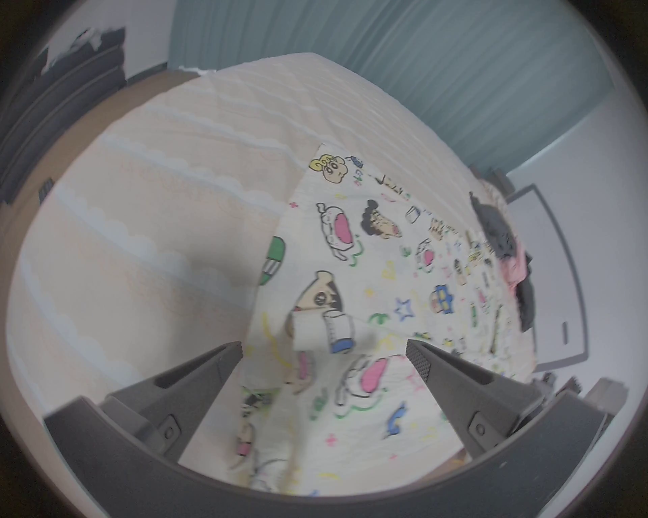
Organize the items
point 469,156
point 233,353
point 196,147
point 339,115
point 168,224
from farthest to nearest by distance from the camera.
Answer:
point 469,156 → point 339,115 → point 196,147 → point 168,224 → point 233,353

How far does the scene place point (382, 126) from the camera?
1.183 feet

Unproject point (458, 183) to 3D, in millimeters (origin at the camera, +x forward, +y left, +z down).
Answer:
(524, -509, -283)

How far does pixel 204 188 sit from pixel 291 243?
8.7 cm

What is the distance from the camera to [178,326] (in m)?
0.081

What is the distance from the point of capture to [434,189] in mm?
341

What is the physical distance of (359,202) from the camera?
0.620ft

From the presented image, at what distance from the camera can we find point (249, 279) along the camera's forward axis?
0.367 ft

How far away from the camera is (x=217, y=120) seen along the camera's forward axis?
0.152 meters

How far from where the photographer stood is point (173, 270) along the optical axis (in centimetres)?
9.1

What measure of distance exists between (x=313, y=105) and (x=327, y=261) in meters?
0.300

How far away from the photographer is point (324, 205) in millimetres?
163

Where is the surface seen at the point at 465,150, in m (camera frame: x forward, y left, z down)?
(1.167, -1.312, -1.000)

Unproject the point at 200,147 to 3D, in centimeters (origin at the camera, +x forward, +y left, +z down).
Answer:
(13.1, 11.9, -10.9)

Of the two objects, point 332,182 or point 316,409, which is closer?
point 316,409

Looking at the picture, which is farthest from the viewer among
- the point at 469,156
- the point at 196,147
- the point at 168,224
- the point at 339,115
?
the point at 469,156

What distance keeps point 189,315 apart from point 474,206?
0.803 m

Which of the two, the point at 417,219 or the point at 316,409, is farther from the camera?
the point at 417,219

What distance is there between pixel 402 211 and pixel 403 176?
0.355 feet

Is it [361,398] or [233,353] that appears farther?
[361,398]

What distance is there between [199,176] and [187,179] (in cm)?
1.0

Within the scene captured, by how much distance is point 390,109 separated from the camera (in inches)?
20.74

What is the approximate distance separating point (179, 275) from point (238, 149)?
0.133 meters
